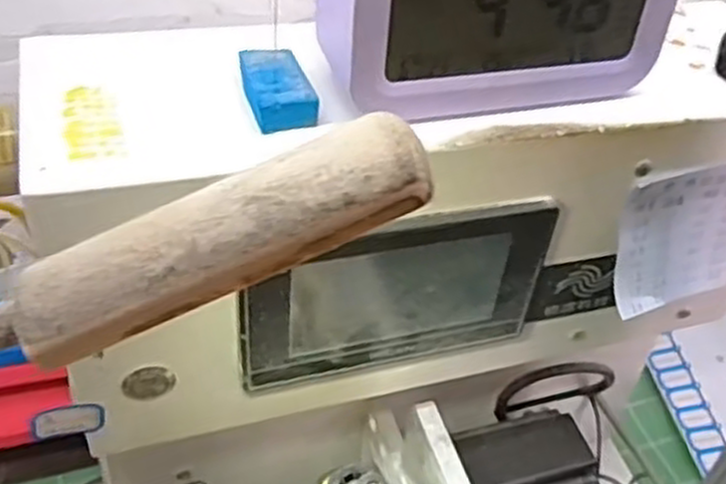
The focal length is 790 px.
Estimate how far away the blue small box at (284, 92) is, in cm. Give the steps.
Endpoints: (278, 49), (278, 133)
True size ≈ 3.2 cm
Size in the image = 133 − 49 = 84 px
Distance = focal length × true size / size in the image = 790 × 3.2 / 84 = 30.1 cm
